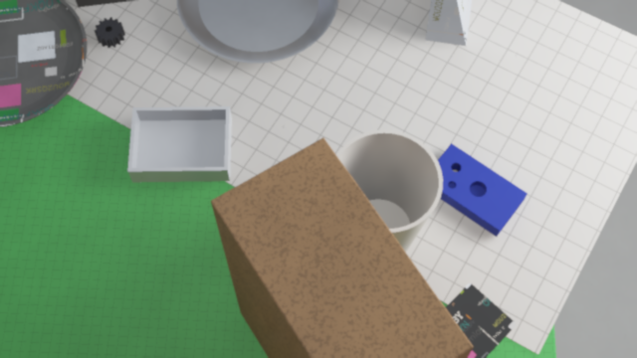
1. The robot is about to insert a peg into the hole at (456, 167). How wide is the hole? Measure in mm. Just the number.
10
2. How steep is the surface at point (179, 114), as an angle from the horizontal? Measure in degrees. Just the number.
88
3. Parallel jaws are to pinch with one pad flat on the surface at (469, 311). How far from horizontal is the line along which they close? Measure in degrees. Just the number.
90
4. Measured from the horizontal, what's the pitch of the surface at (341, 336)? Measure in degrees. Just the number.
0
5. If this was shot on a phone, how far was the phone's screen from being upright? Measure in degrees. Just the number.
65
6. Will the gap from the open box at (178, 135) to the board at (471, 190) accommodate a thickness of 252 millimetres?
No
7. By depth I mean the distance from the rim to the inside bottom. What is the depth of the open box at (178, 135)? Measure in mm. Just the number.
20
